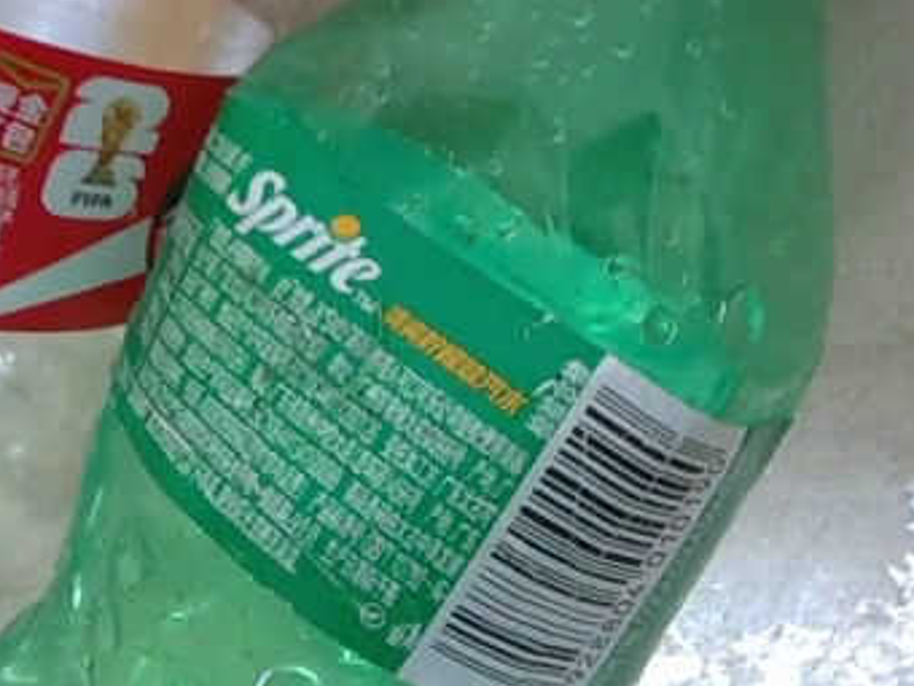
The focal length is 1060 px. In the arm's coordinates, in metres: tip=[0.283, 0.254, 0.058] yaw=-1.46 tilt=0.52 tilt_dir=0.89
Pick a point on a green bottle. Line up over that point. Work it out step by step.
Green bottle: at (474, 343)
Spot straight below the gripper: (490, 569)
Error right in the picture ≈ 0.001 m
Error up in the picture ≈ 0.022 m
Picture right, in the arm's axes = (cos(yaw), sin(yaw)) = (cos(-1.46), sin(-1.46)) = (0.111, -0.994)
Picture up, in the arm's axes = (-sin(yaw), cos(yaw)) = (0.994, 0.111)
Move = error right * picture right + error up * picture up = 0.001 * (0.111, -0.994) + 0.022 * (0.994, 0.111) = (0.022, 0.001) m
Goal = tip + move = (0.283, 0.254) + (0.022, 0.001) = (0.305, 0.255) m
Length of the move = sqrt(0.022^2 + 0.001^2) = 0.022 m
Already lined up (within 0.02 m)? 0.022 >= 0.02, so no
